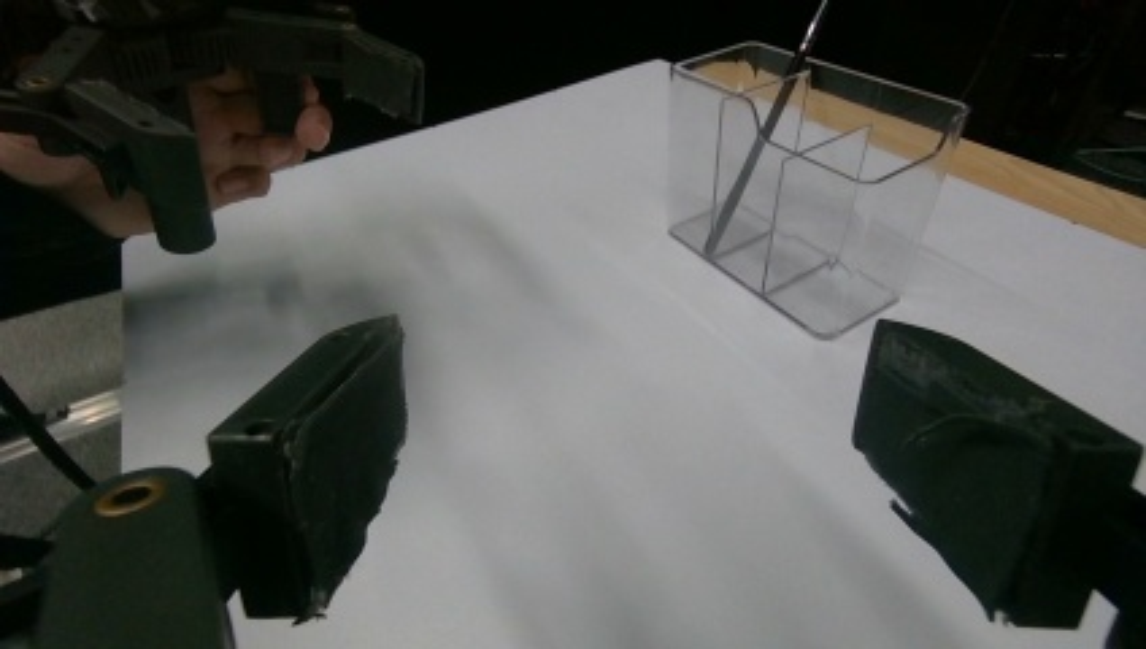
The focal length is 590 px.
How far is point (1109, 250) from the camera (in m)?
0.320
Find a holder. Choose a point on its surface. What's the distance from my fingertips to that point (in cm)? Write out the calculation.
Where the fingertips would meet: at (618, 358), depth ≈ 11.2 cm
Holder: at (790, 225), depth ≈ 27.1 cm
Forward = object depth - fingertip depth = 27.1 - 11.2 = 15.9 cm
Right of the fingertips ≈ 9.2 cm
Down from the fingertips ≈ -5.2 cm
Straight-line distance = √(forward² + right² + down²) = √(15.9² + 9.2² + (-5.2)²) = 19.1 cm
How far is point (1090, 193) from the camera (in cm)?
39.4
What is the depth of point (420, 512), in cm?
23.5
